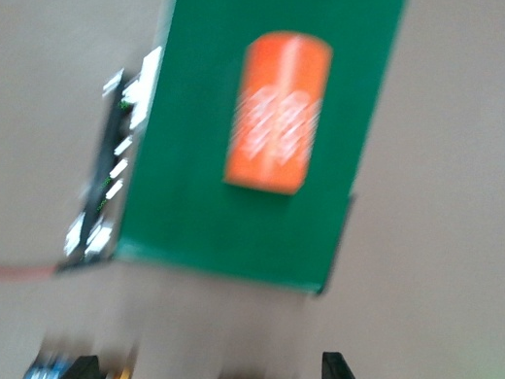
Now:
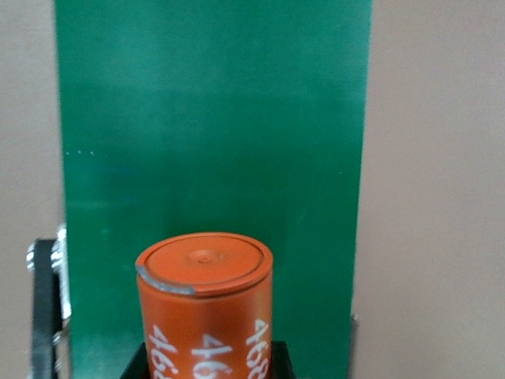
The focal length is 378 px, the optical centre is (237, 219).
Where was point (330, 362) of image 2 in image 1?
[327, 225]
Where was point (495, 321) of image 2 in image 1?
[452, 265]
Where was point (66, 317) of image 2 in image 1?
[136, 126]
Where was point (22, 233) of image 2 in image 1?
[93, 79]
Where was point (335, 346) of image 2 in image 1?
[334, 212]
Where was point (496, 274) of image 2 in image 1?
[461, 226]
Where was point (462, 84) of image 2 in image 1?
[466, 59]
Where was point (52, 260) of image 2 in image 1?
[124, 93]
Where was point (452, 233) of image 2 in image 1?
[433, 180]
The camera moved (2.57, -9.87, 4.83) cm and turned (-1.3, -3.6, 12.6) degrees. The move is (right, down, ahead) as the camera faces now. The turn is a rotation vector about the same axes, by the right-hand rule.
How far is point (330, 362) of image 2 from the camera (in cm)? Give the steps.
Same point in image 1: (327, 225)
Lens distortion: small
With the camera's turn undone = (327, 225) rotated by (1.3, 3.6, -12.6) degrees = (351, 194)
Shift in y = 194 - 362 = -168 px
Pixels from centre = 194 - 219 = -25 px
Depth = (focal length * move down - pixels from centre * move ahead) / shift = (378 * (-9.87) - (-25) * 4.83) / (-168) = (-3730.86 - (-120.75)) / (-168) = -3610.11 / (-168) = 21.5 cm
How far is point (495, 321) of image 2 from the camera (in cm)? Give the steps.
Same point in image 1: (452, 265)
Lens distortion: small
With the camera's turn undone = (452, 265) rotated by (1.3, 3.6, -12.6) degrees = (488, 206)
Shift in y = 206 - 321 = -115 px
Pixels from centre = 206 - 219 = -13 px
Depth = (focal length * move down - pixels from centre * move ahead) / shift = (378 * (-9.87) - (-13) * 4.83) / (-115) = (-3730.86 - (-62.79)) / (-115) = -3668.07 / (-115) = 31.9 cm
